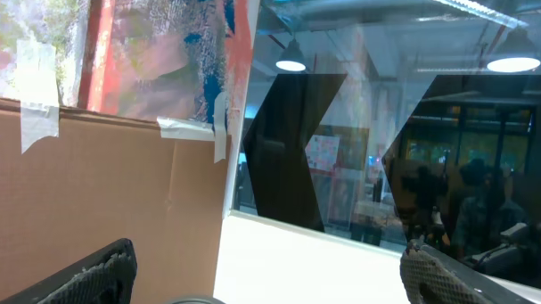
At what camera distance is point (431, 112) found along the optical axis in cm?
64.9

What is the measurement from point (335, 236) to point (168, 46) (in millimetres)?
604

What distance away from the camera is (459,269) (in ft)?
0.232

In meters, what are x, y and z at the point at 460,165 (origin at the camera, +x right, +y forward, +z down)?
(0.408, 0.623, 0.029)

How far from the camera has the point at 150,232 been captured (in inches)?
24.97

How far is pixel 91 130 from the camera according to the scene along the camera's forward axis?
1.659 feet

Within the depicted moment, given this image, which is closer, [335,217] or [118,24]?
[118,24]

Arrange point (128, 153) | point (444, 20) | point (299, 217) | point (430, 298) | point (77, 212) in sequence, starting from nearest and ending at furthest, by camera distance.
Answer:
1. point (430, 298)
2. point (77, 212)
3. point (128, 153)
4. point (444, 20)
5. point (299, 217)

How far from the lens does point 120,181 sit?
0.562m

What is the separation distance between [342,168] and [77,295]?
2.323 feet

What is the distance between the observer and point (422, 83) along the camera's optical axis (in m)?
0.659

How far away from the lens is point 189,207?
2.387 ft

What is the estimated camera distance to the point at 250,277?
2.689 ft

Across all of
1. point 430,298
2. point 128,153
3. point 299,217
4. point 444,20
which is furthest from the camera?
point 299,217

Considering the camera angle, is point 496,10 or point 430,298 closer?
point 430,298

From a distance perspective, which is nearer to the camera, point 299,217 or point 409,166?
point 409,166

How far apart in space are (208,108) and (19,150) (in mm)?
413

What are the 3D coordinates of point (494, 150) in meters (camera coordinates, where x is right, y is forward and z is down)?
(0.461, 0.596, -0.004)

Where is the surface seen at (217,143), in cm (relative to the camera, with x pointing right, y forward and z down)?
(-14.6, 79.9, -2.5)

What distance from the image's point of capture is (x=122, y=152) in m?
0.559

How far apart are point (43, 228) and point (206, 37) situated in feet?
1.738

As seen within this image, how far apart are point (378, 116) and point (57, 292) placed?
2.356ft

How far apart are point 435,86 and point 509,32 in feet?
0.530
